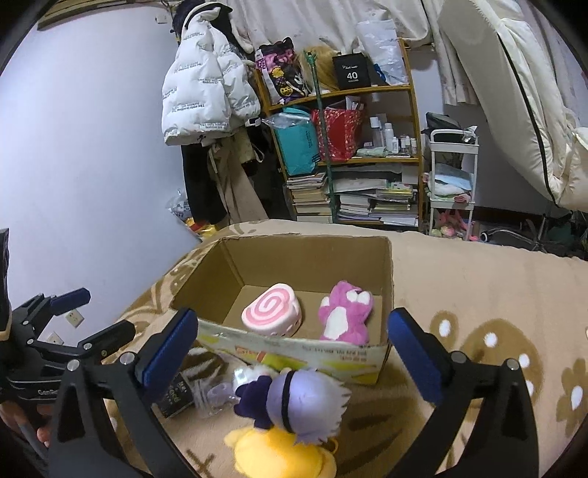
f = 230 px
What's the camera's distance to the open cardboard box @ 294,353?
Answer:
196 mm.
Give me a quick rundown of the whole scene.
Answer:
An open cardboard box sits on a beige surface with brown flower-like patterns, holding a pink swirl item and a pink plush, with more soft toys in front of it. Black gripper fingers with blue pads come in from the bottom, and another dark arm is at the left. Behind are a cluttered wooden shelf, a hanging white puffer jacket and a small white rack.
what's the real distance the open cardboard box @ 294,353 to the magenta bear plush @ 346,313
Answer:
88 mm.
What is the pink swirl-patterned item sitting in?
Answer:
An open cardboard box
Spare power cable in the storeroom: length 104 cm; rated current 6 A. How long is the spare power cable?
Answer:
104 cm
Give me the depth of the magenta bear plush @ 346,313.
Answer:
256 mm.
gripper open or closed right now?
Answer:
Open
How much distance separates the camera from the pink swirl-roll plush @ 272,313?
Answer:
274 mm.
